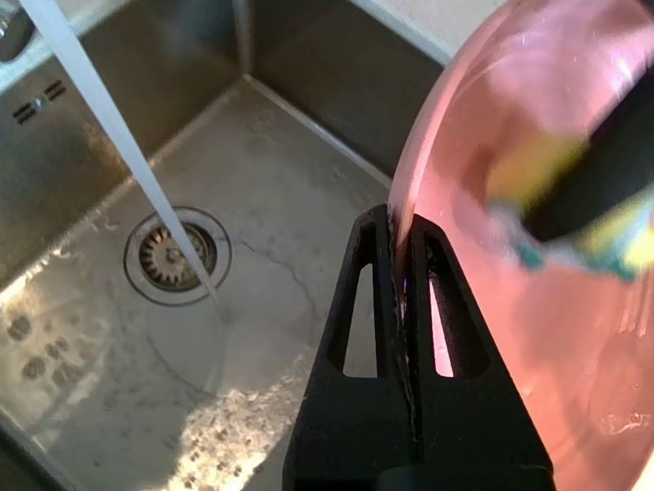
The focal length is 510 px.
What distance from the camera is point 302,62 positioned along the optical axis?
1.911 feet

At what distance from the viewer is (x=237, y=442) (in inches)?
20.49

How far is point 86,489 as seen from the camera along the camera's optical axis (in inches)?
19.70

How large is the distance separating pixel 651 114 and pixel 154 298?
529mm

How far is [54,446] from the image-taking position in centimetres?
51.2

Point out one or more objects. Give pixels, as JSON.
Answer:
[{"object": "thin stream", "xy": [108, 131]}, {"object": "drain", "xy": [174, 255]}]

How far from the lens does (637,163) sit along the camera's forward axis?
0.13 metres

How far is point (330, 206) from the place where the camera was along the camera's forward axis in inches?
24.75

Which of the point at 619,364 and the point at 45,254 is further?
the point at 45,254

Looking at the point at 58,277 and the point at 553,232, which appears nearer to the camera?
the point at 553,232

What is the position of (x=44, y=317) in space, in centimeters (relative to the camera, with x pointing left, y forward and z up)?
(30.3, 55.1, -7.7)

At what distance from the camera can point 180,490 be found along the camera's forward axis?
504mm

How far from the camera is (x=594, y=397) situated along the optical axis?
0.24 metres

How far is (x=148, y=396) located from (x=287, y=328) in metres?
0.16

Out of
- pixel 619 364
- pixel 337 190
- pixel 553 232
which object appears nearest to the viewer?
pixel 553 232

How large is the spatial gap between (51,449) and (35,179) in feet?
0.87

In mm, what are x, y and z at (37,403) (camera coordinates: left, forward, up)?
(295, 523, -160)

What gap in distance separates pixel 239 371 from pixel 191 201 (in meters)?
0.21
